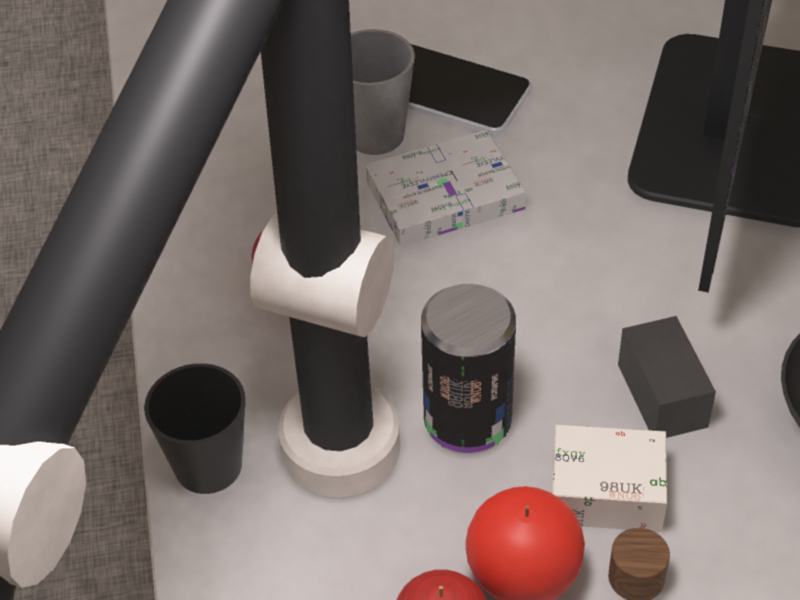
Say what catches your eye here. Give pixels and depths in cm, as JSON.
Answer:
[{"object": "cup", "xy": [199, 416], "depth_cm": 111.9}, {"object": "phone", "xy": [465, 91], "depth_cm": 137.6}]

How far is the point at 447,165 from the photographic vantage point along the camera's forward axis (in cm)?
129.4

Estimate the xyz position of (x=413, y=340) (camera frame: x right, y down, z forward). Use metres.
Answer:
(0.011, 0.032, 1.197)

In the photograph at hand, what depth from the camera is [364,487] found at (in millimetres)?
1095

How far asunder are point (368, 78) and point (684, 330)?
0.363 m

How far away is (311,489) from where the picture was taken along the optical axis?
109.8 cm

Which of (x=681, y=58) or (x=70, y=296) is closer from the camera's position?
(x=70, y=296)

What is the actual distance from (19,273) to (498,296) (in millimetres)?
1223

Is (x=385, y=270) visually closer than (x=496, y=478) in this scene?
Yes

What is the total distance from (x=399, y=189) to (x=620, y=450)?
32.3 centimetres

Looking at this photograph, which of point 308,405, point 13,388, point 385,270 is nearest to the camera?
point 13,388

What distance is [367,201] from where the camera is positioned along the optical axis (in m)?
1.300

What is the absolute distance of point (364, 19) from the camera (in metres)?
1.461

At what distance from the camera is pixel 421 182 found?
128.1 cm

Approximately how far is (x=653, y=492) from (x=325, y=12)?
43.4 cm

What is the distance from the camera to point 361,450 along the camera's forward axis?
108.6cm

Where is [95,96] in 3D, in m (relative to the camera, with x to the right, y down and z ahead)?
(-0.474, -0.316, 2.369)

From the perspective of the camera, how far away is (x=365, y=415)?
1.072 metres
